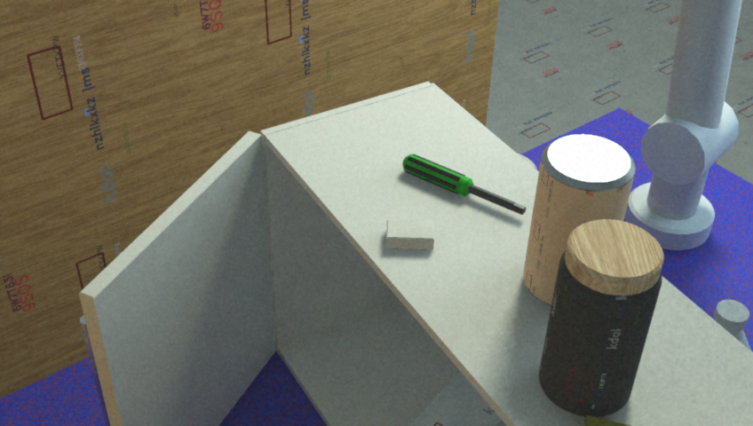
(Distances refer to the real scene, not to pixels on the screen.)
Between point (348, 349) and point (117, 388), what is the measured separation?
0.345 m

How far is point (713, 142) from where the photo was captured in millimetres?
1165

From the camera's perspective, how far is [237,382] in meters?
1.028

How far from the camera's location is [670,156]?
118.5 cm

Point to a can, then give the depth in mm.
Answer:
(572,201), 669 mm

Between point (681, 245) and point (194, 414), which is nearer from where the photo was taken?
point (194, 414)

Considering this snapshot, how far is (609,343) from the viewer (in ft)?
1.978

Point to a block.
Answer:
(409, 234)

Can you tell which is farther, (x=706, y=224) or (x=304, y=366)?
(x=706, y=224)

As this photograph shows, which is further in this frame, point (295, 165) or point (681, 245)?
point (681, 245)

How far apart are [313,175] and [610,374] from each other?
348 mm

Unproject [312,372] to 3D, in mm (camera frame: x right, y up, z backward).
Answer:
(-72, -177, -1069)

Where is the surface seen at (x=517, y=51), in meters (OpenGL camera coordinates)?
(0.472, 0.541, -3.230)

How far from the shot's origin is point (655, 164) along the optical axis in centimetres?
120.6

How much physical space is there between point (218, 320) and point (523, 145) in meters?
1.970

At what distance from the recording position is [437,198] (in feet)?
2.760

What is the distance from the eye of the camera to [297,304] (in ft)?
3.512

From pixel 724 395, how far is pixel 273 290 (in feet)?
1.678

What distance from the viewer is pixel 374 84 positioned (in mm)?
1591
